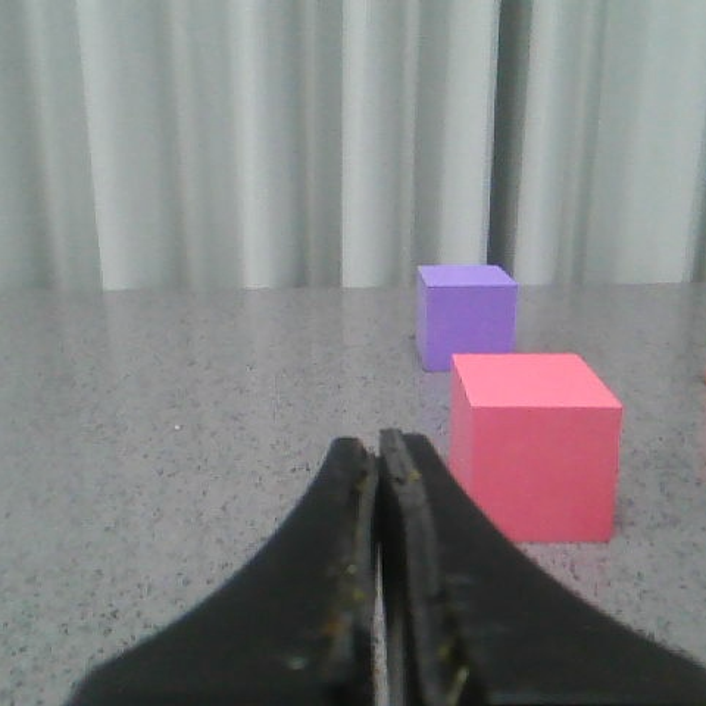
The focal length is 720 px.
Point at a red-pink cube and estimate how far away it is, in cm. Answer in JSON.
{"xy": [537, 419], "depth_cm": 28.6}
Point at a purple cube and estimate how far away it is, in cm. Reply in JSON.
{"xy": [465, 300], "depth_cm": 47.9}
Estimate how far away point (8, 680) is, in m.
0.230
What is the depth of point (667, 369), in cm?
49.9
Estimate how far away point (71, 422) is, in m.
0.412
